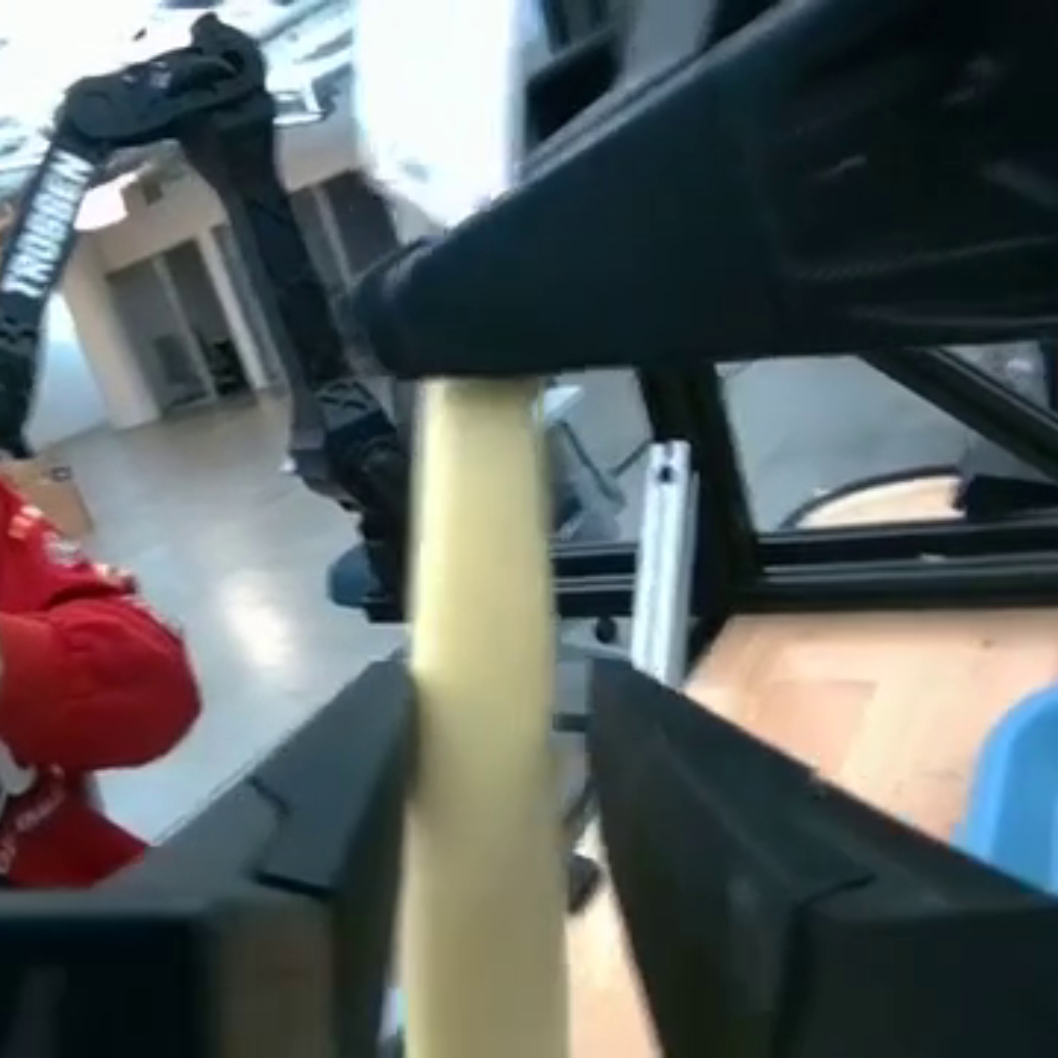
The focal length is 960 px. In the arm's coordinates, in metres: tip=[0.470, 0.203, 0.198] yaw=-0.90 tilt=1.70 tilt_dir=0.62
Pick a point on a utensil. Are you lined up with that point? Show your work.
Utensil: pixel (480, 586)
Going straight down, the gripper lands at: (490, 697)
Error right in the picture ≈ 0.003 m
Error up in the picture ≈ -0.001 m
Picture right, in the arm's axes = (cos(yaw), sin(yaw)) = (cos(-0.90), sin(-0.90)) = (0.622, -0.783)
Picture up, in the arm's axes = (-sin(yaw), cos(yaw)) = (0.783, 0.622)
Move = error right × picture right + error up × picture up = 0.003 × (0.622, -0.783) + (-0.001) × (0.783, 0.622) = (0.001, -0.003) m
Target = tip + move = (0.470, 0.203) + (0.001, -0.003) = (0.471, 0.200) m
Length of the move = √(0.001² + (-0.003)²) = 0.003 m
Lined up (within 0.02 m)? 0.003 < 0.02, so yes
